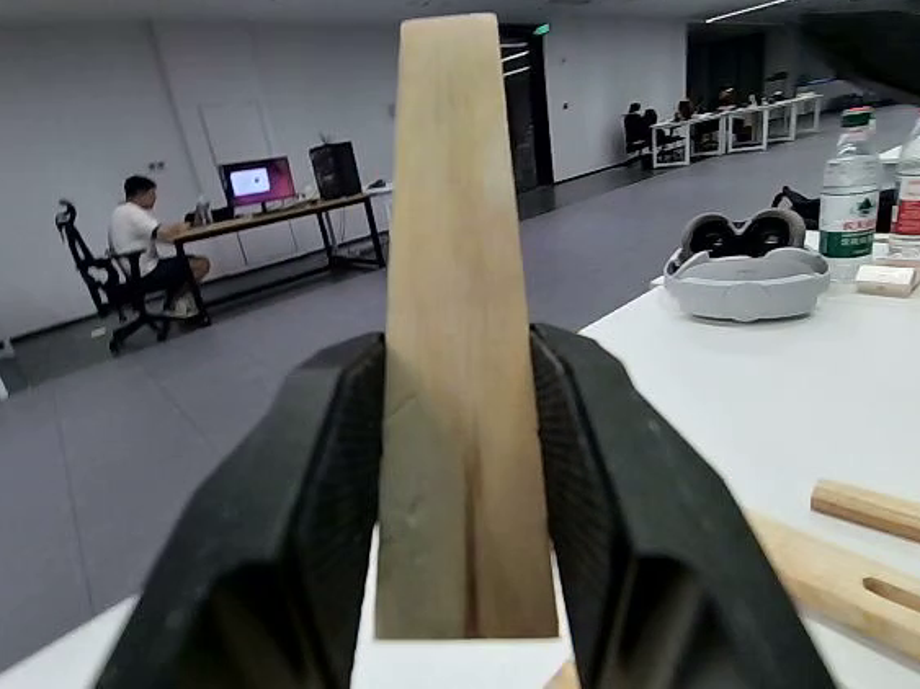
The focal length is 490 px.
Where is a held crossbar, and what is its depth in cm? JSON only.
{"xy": [455, 200], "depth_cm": 10.6}
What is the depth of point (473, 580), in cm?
8.0
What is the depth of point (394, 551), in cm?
8.1
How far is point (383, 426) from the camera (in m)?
0.088
